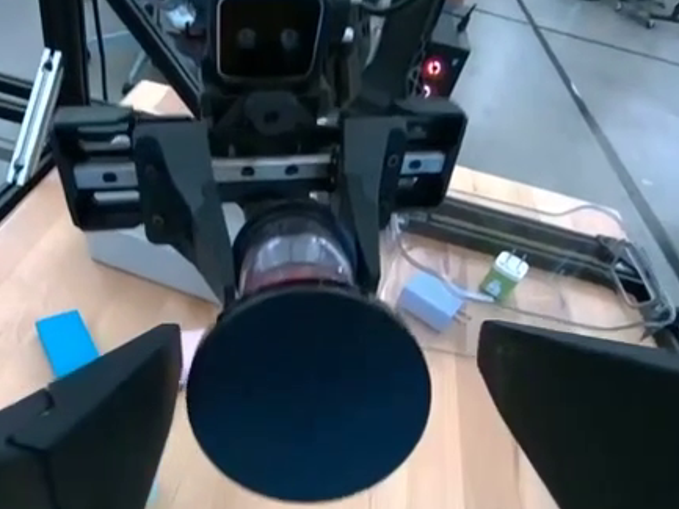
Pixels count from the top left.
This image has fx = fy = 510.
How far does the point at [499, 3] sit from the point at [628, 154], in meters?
2.600 meters
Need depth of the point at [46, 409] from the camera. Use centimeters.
6.4 centimeters
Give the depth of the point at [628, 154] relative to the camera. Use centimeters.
322.1 centimeters
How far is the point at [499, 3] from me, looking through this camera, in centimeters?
507.2 centimeters
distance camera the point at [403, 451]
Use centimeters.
10.0 centimeters
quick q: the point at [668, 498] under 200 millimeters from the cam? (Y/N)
Y
